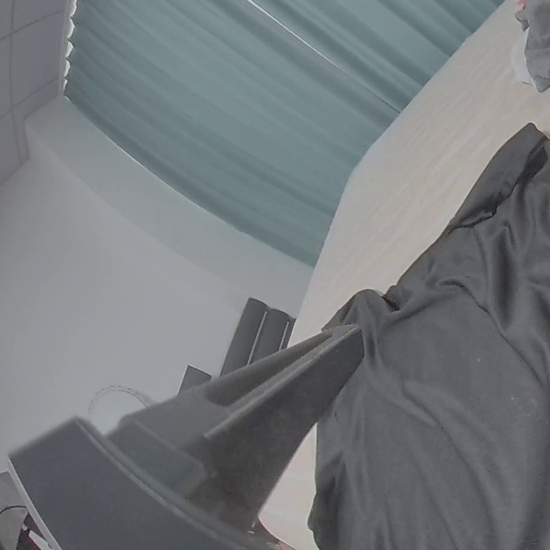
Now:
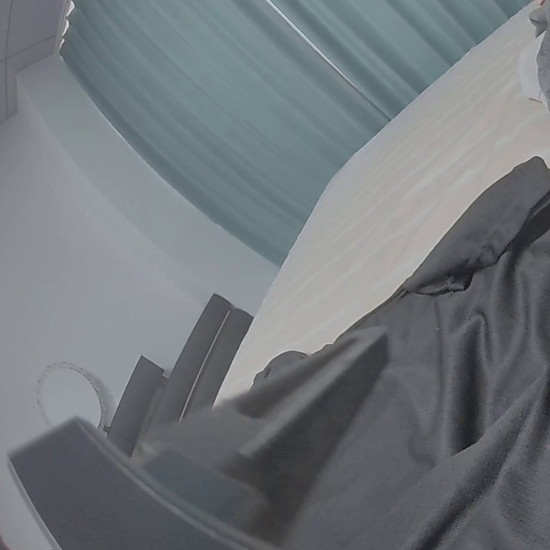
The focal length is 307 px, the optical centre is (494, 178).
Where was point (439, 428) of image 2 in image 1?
[488, 292]
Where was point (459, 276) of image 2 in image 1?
[488, 208]
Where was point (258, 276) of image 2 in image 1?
[291, 276]
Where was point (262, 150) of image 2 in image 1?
[281, 156]
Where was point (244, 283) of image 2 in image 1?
[276, 284]
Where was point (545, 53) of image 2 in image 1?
[530, 47]
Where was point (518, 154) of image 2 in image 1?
[518, 123]
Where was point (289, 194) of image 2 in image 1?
[311, 194]
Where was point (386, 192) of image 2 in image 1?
[415, 171]
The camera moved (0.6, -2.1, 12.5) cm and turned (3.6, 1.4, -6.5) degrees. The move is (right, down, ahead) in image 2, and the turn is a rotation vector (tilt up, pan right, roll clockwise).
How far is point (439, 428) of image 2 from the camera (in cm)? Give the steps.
Same point in image 1: (488, 292)
Lens distortion: too large to triangulate
Depth ≈ 14.6 cm
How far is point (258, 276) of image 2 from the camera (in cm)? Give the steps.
Same point in image 1: (291, 276)
Lens distortion: too large to triangulate
Depth ≈ 191.8 cm
